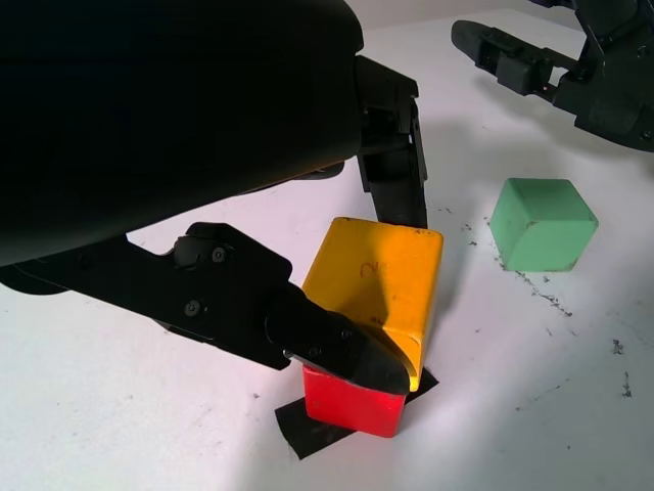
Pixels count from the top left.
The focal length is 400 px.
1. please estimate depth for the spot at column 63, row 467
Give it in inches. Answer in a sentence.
That's 7.5 inches.
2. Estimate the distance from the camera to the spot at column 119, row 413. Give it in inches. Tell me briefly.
About 8.1 inches.
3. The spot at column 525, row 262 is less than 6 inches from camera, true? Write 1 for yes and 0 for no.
0
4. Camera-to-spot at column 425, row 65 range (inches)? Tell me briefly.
Depth: 18.4 inches.
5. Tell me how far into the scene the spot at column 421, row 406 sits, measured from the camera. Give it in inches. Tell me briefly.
Close to 8.4 inches.
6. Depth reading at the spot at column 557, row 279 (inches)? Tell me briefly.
About 10.5 inches from the camera.
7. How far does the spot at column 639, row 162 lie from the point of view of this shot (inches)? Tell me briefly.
About 13.8 inches from the camera.
